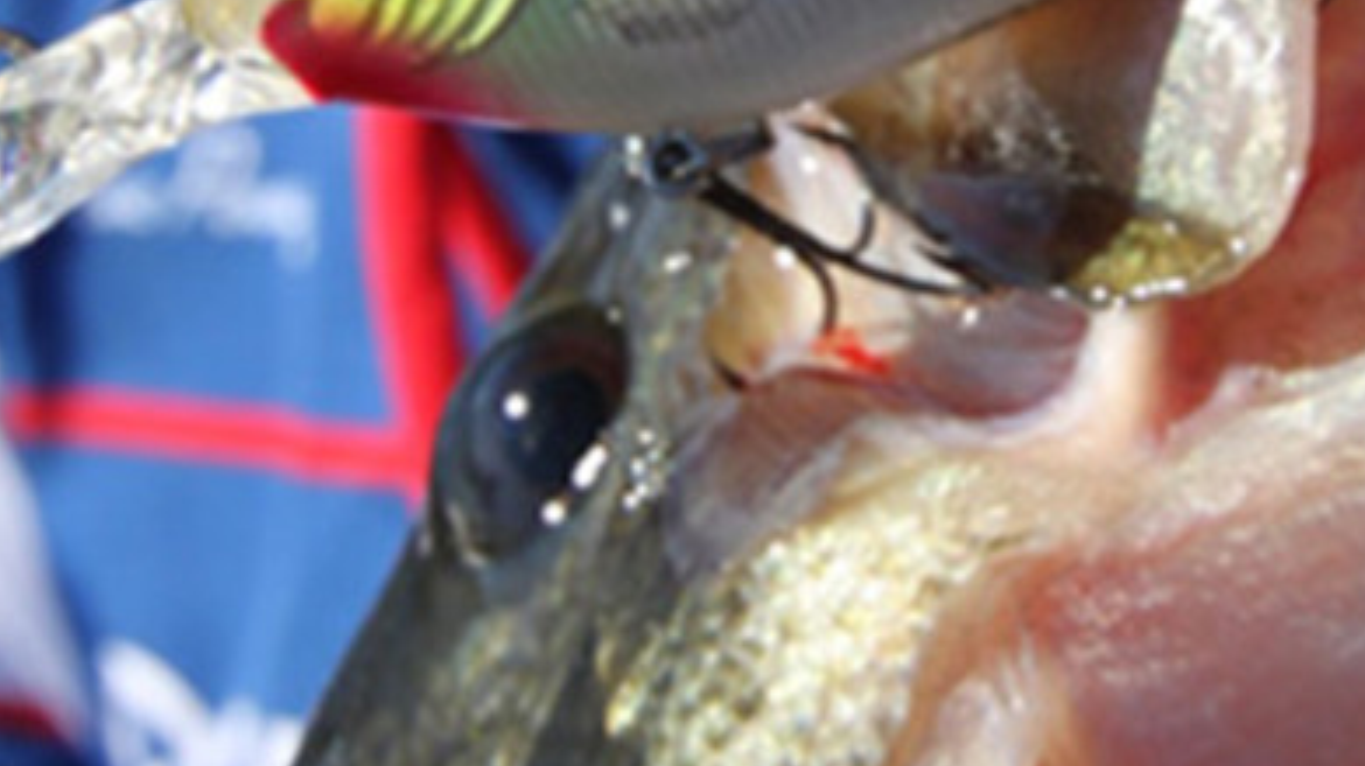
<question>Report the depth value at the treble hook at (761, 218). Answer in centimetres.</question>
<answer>27.3 cm</answer>
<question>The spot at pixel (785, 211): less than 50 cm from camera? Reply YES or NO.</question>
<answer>YES</answer>
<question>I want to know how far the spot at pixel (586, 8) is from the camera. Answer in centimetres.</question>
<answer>24.2 cm</answer>
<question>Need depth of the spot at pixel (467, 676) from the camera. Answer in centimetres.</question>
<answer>29.9 cm</answer>
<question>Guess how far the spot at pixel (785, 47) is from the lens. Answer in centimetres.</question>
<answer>24.4 cm</answer>
